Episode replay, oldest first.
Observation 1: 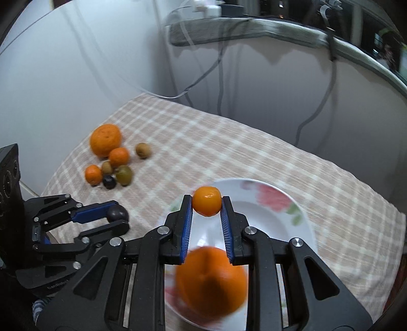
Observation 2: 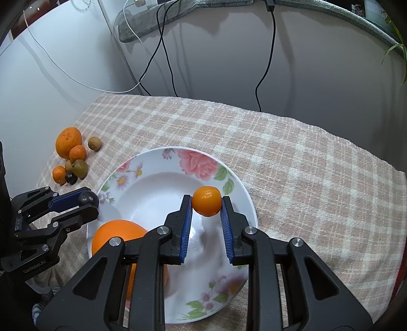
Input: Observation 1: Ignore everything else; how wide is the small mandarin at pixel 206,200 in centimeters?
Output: 2.2
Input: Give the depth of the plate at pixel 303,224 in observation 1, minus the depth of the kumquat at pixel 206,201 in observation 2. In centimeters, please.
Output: 3.1
